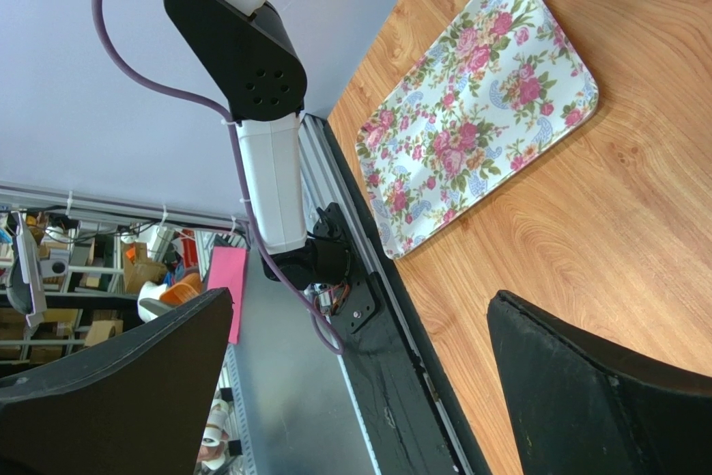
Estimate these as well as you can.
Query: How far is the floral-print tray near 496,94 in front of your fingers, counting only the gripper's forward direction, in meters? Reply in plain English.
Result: Along the gripper's pointing direction, the floral-print tray near 496,94 lies ahead of the fingertips by 0.337 m.
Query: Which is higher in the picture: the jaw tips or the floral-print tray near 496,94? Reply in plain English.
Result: In the picture, the floral-print tray near 496,94 appears higher than the jaw tips.
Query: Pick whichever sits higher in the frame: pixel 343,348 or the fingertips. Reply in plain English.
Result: The fingertips are higher in the frame.
